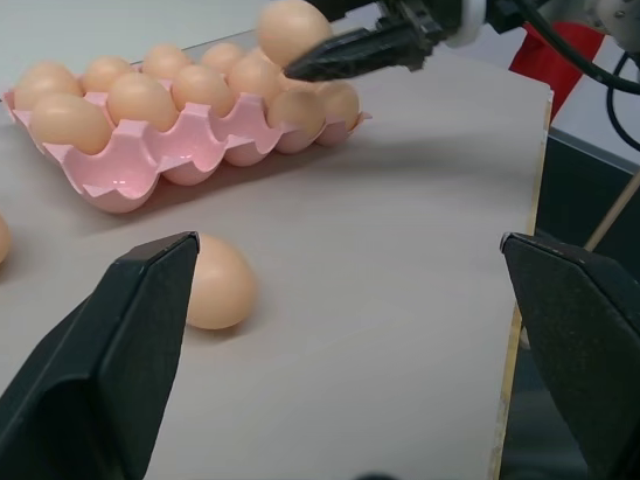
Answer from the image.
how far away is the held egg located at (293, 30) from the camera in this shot roughly 27.0 centimetres
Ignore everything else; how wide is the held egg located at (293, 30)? roughly 4.1 centimetres
